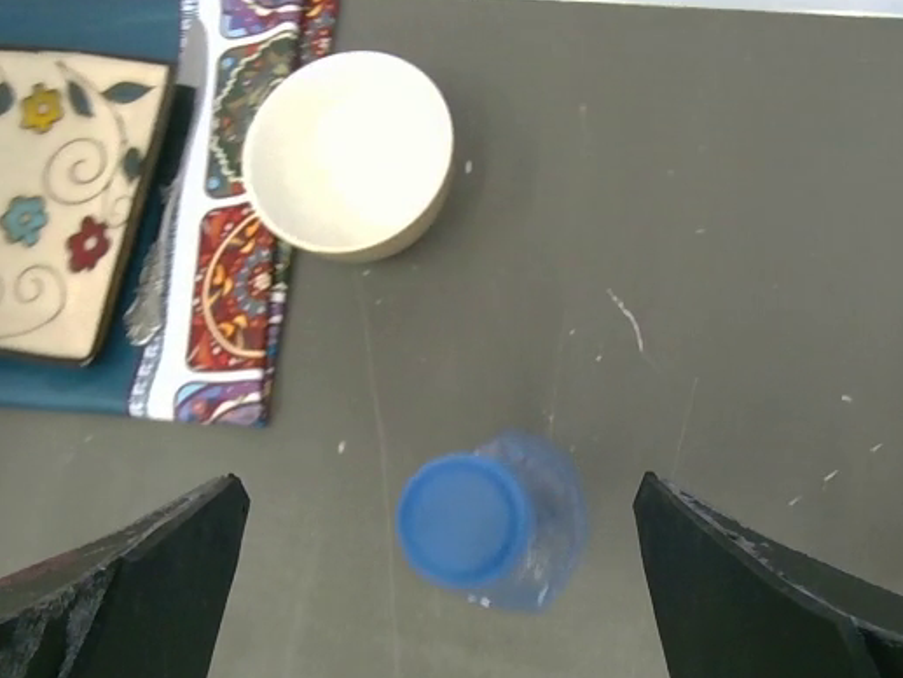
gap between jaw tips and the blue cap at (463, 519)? It measures 0.6 in.
